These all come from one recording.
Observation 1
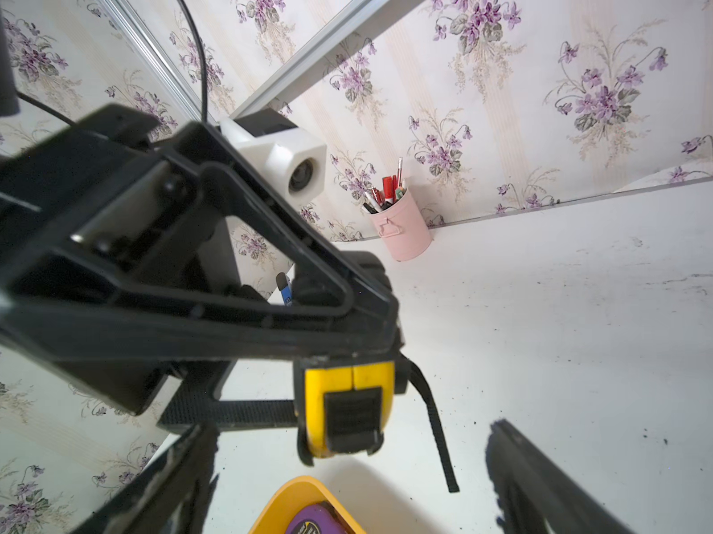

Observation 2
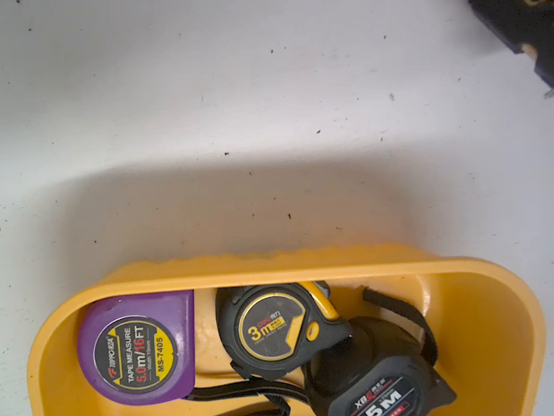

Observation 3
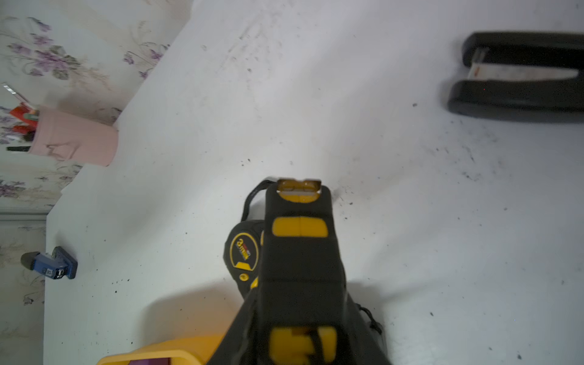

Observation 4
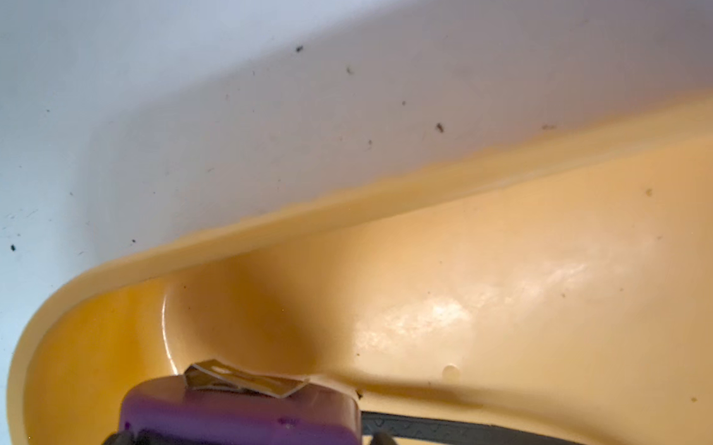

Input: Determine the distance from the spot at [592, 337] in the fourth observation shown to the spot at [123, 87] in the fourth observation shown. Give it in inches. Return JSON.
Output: {"result_in": 7.1}
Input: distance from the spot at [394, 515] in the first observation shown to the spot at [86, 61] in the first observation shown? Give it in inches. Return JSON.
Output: {"result_in": 36.5}
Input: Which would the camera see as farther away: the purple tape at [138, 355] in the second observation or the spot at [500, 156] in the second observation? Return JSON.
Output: {"result": "spot at [500, 156] in the second observation"}
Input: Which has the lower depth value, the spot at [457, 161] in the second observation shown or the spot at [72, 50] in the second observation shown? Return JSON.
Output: {"result": "spot at [72, 50] in the second observation shown"}
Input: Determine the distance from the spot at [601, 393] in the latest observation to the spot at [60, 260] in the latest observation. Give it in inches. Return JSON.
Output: {"result_in": 8.1}
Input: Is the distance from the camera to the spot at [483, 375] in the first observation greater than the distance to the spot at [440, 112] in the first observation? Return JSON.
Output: {"result": false}
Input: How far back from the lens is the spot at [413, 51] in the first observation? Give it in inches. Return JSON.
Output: {"result_in": 19.0}
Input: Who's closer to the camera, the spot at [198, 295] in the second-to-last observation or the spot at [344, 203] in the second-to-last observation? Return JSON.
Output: {"result": "spot at [344, 203] in the second-to-last observation"}
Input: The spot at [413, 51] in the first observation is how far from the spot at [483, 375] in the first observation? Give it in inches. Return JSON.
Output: {"result_in": 18.1}
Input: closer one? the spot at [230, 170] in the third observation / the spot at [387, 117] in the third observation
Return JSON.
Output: {"result": "spot at [387, 117] in the third observation"}
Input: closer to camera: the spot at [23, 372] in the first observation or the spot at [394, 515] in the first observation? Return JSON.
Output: {"result": "spot at [394, 515] in the first observation"}
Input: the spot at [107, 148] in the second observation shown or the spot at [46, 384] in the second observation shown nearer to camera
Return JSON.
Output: {"result": "spot at [46, 384] in the second observation shown"}
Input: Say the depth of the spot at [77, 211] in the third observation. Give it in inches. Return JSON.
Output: {"result_in": 20.7}
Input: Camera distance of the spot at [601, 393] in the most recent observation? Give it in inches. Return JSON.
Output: {"result_in": 6.8}
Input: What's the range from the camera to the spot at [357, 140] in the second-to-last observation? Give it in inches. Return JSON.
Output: {"result_in": 8.0}
